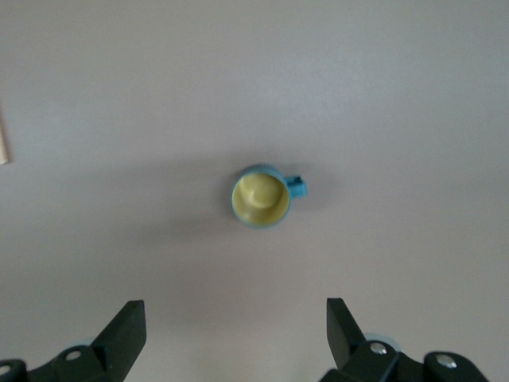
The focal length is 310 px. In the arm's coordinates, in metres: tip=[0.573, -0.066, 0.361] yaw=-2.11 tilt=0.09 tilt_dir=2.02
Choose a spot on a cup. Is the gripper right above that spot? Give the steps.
Cup: pixel (262, 192)
Going straight down, the gripper lands at: (258, 187)
Error right in the picture: about 0.007 m
Error up in the picture: about -0.008 m
Picture right, in the arm's axes = (cos(yaw), sin(yaw)) = (cos(-2.11), sin(-2.11)) = (-0.513, -0.858)
Picture up, in the arm's axes = (-sin(yaw), cos(yaw)) = (0.858, -0.513)
Move = error right * picture right + error up * picture up = 0.007 * (-0.513, -0.858) + (-0.008) * (0.858, -0.513) = (-0.010, -0.002) m
Target = tip + move = (0.573, -0.066) + (-0.010, -0.002) = (0.563, -0.068) m
Length of the move = sqrt((-0.010)^2 + (-0.002)^2) = 0.010 m
Lined up (within 0.02 m)? 0.010 < 0.02, so yes
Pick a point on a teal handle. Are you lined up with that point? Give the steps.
Teal handle: pixel (297, 187)
Going straight down, the gripper lands at: (258, 187)
Error right in the picture: about 0.061 m
Error up in the picture: about 0.005 m
Picture right, in the arm's axes = (cos(yaw), sin(yaw)) = (cos(-2.11), sin(-2.11)) = (-0.513, -0.858)
Picture up, in the arm's axes = (-sin(yaw), cos(yaw)) = (0.858, -0.513)
Move = error right * picture right + error up * picture up = 0.061 * (-0.513, -0.858) + 0.005 * (0.858, -0.513) = (-0.027, -0.055) m
Target = tip + move = (0.573, -0.066) + (-0.027, -0.055) = (0.546, -0.121) m
Length of the move = sqrt((-0.027)^2 + (-0.055)^2) = 0.061 m
Lined up (within 0.02 m)? 0.061 >= 0.02, so no
